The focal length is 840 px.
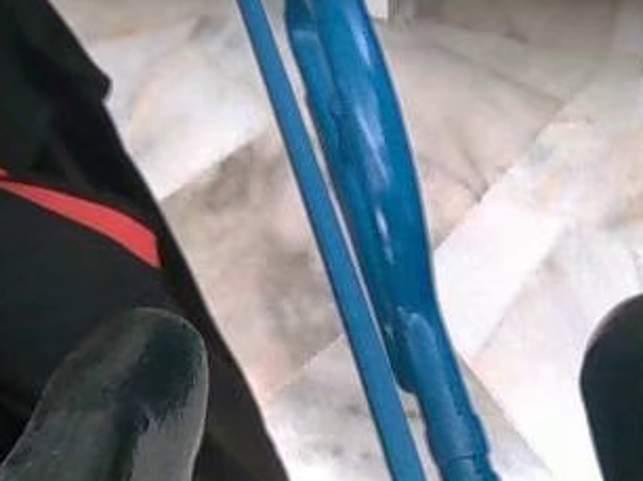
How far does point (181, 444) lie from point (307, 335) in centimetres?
84.0

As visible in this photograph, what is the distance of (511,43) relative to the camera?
44.51 inches

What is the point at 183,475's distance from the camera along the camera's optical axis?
9.1 cm

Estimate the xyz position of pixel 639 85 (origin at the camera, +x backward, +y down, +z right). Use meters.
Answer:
(-1.075, -0.196, 0.404)

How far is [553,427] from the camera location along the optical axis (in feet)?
2.761

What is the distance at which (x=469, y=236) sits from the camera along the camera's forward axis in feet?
3.203

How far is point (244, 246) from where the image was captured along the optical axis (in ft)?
3.276

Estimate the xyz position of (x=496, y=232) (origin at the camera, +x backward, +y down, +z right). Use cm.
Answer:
(-97.7, -0.9, 20.3)

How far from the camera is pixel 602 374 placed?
0.327 ft

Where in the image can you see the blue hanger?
[377,215]

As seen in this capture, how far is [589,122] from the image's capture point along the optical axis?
3.449 ft

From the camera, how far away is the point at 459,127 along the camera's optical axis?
1.065m

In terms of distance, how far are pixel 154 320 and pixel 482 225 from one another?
910 mm
